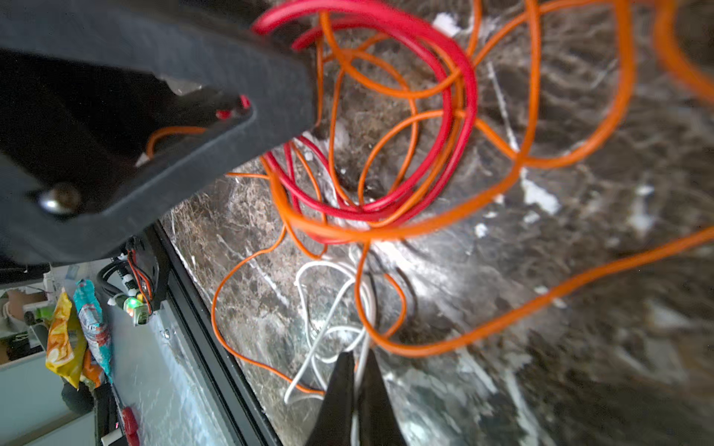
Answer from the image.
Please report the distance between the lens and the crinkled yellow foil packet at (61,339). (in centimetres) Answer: 43.2 centimetres.
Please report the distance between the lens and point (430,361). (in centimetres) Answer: 9.2 centimetres.
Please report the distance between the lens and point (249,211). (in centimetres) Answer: 15.3 centimetres.
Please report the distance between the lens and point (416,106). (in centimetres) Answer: 8.5 centimetres.
